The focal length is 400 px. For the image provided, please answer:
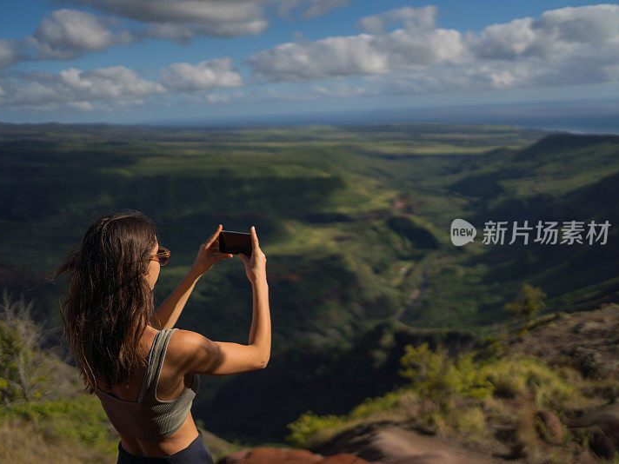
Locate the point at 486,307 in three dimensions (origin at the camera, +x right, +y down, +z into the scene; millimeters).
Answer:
(32631, 13941, 75707)

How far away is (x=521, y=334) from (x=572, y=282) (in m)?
58.7

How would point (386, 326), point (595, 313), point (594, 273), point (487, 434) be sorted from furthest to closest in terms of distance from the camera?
point (594, 273) → point (386, 326) → point (595, 313) → point (487, 434)

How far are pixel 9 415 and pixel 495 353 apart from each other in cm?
1666

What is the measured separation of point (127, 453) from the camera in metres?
2.53

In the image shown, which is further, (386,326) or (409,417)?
(386,326)

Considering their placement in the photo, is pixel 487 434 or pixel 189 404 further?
pixel 487 434

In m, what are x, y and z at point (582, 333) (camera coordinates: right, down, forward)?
(9.65, 3.60, 14.63)

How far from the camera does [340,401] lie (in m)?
37.3

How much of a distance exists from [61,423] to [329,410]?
31737 mm

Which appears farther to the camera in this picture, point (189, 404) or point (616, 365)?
point (616, 365)

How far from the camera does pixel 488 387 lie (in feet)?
30.6

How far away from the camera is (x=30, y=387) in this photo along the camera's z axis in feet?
47.0

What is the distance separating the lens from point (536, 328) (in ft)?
62.7

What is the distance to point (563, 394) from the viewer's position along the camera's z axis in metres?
8.33

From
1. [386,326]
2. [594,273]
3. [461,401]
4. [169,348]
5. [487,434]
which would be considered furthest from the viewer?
[594,273]

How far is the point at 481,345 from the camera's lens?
2804 cm

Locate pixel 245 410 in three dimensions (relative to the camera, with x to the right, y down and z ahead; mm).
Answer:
(-7094, 19720, 44174)

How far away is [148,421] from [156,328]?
39.5 inches

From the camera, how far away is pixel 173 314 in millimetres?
3158

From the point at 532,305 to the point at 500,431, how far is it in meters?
21.9

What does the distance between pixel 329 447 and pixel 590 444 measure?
5458mm

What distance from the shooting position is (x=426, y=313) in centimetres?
7992
